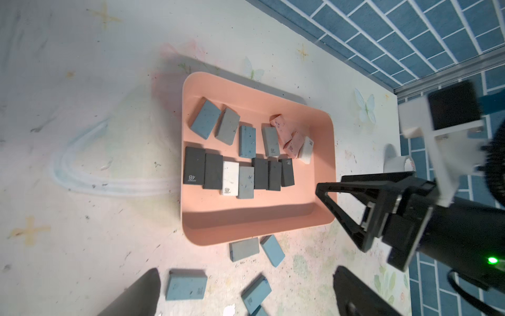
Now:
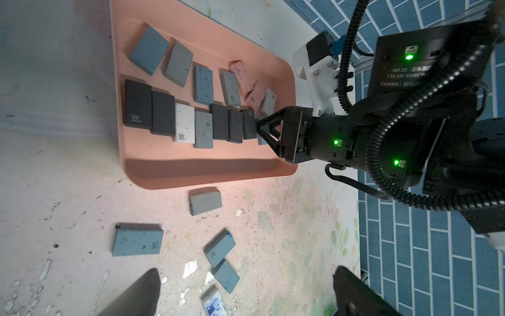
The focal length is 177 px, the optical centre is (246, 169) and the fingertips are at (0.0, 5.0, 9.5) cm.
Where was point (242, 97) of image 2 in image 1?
[281, 147]
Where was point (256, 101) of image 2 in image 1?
[294, 150]
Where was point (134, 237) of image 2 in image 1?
[183, 283]
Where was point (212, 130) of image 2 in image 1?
[253, 181]
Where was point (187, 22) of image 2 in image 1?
[237, 93]
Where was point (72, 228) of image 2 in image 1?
[138, 273]
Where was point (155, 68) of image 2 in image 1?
[209, 133]
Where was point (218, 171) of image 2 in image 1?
[257, 219]
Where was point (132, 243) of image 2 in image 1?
[182, 289]
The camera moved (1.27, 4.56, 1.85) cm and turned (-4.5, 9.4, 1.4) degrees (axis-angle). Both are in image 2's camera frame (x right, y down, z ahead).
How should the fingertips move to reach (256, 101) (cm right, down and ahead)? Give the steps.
Same point in image 1: (294, 150)
Lens distortion: small, but non-square pixels can throw off triangulation
Estimated depth ≈ 30.0 cm
Right of the camera ≈ 1.7 cm
Down from the camera ≈ -10.7 cm
Offset = (right, down, depth) - fingertips = (1.7, -10.7, 30.0) - (0.0, 5.0, 9.5) = (1.7, -15.7, 20.5) cm
Between the fingers? no
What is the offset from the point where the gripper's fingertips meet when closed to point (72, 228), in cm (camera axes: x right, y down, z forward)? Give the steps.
Same point in image 1: (138, 273)
Lens distortion: small, but non-square pixels can throw off triangulation
Estimated depth ≈ 16.3 cm
Right of the camera ≈ -16.1 cm
Down from the camera ≈ 5.1 cm
Offset = (right, down, depth) - fingertips = (-16.1, 5.1, 16.3) - (0.0, 5.0, 9.5) = (-16.1, 0.1, 6.8) cm
Between the fingers? no
